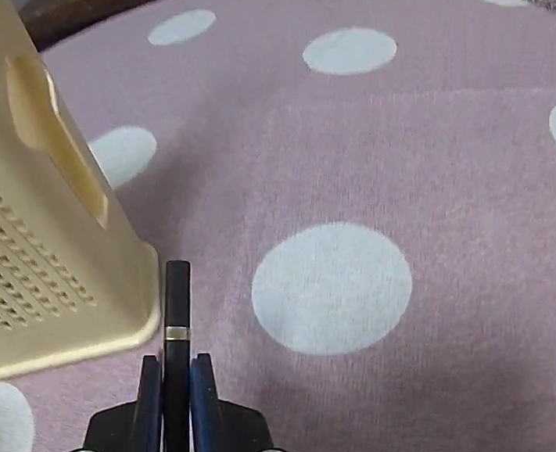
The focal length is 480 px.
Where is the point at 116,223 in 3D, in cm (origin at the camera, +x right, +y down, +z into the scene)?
(-6.9, -0.1, 19.8)

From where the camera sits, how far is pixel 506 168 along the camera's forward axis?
0.23m

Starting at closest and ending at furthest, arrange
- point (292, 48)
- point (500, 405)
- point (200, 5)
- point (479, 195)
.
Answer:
point (500, 405) → point (479, 195) → point (292, 48) → point (200, 5)

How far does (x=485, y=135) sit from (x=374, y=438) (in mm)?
171

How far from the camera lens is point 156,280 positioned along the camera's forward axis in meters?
0.23

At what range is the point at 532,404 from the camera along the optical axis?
15.2 centimetres

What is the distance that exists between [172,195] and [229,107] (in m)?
0.08

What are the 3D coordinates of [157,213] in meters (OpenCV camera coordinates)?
(-0.067, -0.007, 0.264)

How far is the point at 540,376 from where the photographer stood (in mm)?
158

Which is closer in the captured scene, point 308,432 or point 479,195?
point 308,432

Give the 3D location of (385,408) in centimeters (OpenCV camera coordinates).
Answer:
(4.2, 6.6, 16.6)

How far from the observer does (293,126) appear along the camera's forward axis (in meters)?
0.29

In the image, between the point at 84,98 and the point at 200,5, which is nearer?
the point at 84,98

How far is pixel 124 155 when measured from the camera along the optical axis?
311 millimetres

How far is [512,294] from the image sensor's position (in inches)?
7.25

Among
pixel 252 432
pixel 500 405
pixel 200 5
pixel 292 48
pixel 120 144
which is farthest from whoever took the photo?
pixel 200 5

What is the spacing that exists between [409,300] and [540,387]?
0.07 m

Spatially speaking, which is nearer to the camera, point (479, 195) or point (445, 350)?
point (445, 350)

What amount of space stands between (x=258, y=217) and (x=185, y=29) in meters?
0.28

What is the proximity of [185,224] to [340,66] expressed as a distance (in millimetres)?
161

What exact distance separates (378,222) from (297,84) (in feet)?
0.45

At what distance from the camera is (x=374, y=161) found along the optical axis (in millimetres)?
253

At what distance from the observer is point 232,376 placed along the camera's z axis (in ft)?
0.62
